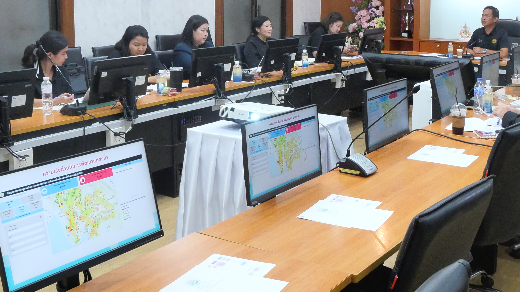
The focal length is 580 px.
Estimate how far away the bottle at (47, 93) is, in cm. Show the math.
Endpoints: (46, 76), (47, 115)
True size: about 24.6 cm
Size in pixels = sqrt((47 - 46)^2 + (115 - 76)^2) = 39 px
Distance = focal length * true size / size in pixels = 580 * 24.6 / 39 = 365.8 cm
